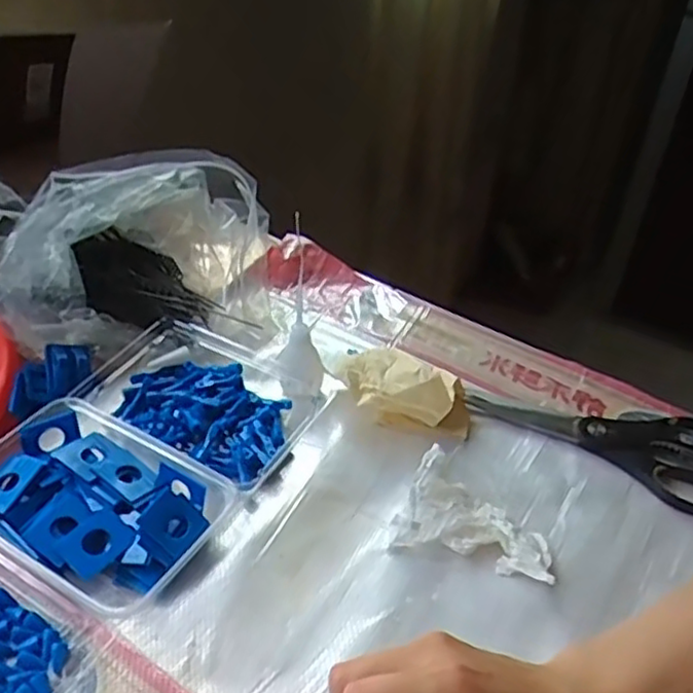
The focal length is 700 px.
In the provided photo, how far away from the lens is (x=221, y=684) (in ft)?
1.31

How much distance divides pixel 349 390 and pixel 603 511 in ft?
0.68

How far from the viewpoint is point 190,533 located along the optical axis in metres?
0.46

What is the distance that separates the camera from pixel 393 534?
472 millimetres

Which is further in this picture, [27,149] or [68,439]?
[27,149]

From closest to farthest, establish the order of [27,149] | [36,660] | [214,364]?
[36,660] → [214,364] → [27,149]

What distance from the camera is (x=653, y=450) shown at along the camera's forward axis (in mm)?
549

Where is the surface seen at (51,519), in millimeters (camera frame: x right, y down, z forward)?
(-190, 112, 454)

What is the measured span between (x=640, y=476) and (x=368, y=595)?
231 millimetres

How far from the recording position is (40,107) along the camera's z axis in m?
0.75

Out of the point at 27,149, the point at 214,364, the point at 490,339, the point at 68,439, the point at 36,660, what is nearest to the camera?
the point at 36,660

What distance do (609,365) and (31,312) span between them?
77.84 inches

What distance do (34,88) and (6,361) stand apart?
1.098 feet

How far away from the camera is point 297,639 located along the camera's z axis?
1.395 ft

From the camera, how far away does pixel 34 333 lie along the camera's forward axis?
58.8 centimetres

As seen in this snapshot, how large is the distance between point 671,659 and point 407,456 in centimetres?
21.8

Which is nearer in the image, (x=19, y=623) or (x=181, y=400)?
(x=19, y=623)

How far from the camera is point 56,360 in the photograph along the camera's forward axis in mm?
563

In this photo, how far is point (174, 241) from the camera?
0.67 meters

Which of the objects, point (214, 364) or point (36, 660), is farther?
point (214, 364)

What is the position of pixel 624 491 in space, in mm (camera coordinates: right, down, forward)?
(205, 107, 519)

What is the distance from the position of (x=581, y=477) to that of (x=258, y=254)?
36.7 centimetres

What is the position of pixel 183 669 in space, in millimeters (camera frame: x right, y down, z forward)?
(-94, 186, 405)
